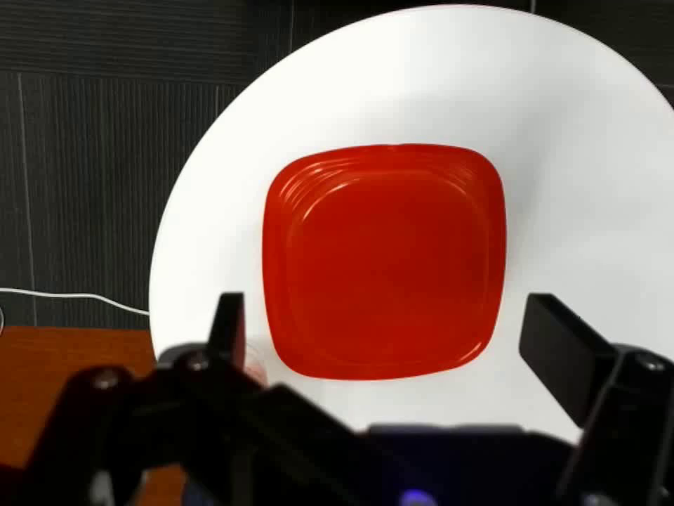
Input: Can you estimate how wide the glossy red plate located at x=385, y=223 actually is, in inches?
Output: 9.7 in
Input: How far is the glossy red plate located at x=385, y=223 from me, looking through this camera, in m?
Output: 0.496 m
